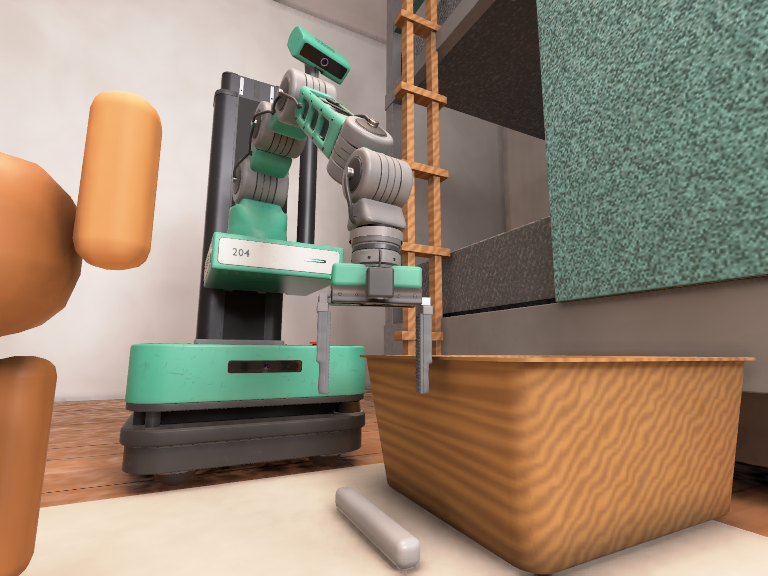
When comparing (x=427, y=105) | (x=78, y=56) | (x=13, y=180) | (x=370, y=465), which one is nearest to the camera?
(x=13, y=180)

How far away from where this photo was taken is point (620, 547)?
0.455 metres

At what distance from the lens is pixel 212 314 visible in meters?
1.083

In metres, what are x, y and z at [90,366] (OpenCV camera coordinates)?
(-1.456, 0.390, 1.988)

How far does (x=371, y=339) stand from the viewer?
8.848 ft

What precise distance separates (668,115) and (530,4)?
0.975 m

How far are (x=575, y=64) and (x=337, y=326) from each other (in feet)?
6.474

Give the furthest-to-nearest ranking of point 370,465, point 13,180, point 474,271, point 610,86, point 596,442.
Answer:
point 474,271, point 610,86, point 370,465, point 596,442, point 13,180

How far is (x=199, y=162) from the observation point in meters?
2.358

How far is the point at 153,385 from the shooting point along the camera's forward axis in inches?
27.13

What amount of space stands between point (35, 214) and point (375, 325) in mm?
2464

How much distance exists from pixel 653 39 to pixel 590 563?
924 mm

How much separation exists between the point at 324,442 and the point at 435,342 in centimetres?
65.0

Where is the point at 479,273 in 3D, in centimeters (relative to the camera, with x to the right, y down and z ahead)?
(31.1, -4.7, 130.3)

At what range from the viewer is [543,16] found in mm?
1060

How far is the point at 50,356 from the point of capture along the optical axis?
75.72 inches

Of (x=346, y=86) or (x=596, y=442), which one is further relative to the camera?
(x=346, y=86)

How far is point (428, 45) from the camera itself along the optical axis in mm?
1573

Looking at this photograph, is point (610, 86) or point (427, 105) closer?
point (610, 86)

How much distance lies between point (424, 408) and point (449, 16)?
1.514 meters

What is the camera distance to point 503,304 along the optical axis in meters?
1.194

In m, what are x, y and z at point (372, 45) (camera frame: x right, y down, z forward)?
(-0.087, -1.843, 3.045)

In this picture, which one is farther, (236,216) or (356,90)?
(356,90)
